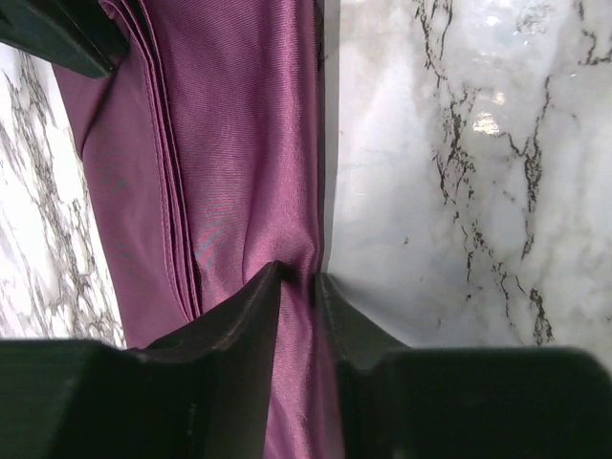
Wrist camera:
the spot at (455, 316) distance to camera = 12 cm
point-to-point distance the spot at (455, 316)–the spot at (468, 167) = 5 cm
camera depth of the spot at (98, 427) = 3 cm
